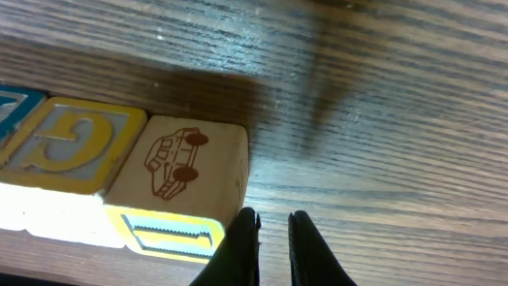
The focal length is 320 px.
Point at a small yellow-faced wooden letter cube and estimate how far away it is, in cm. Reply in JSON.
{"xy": [174, 202], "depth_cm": 7.7}
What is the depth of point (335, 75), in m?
0.08
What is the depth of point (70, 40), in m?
0.08
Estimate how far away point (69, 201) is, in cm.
7.7
